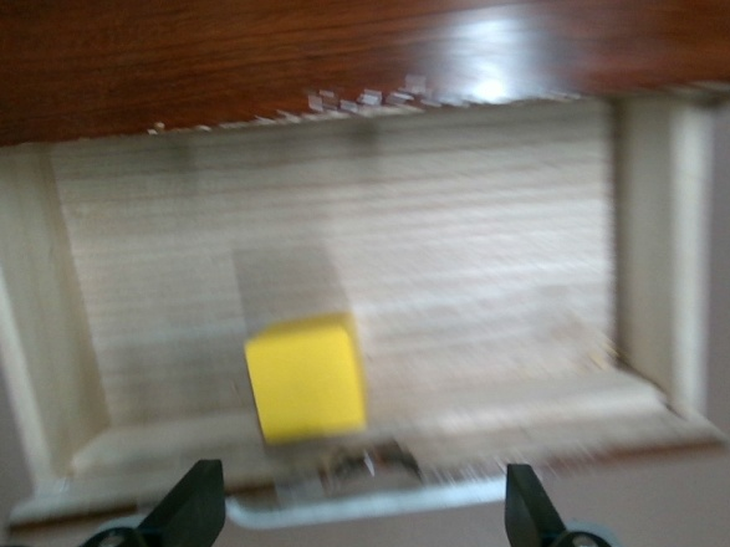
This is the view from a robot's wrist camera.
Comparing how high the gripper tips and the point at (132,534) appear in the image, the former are higher.
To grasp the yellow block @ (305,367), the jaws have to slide left.
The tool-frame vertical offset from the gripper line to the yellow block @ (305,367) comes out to 2.2 centimetres up.
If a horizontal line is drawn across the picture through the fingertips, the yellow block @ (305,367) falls above it.
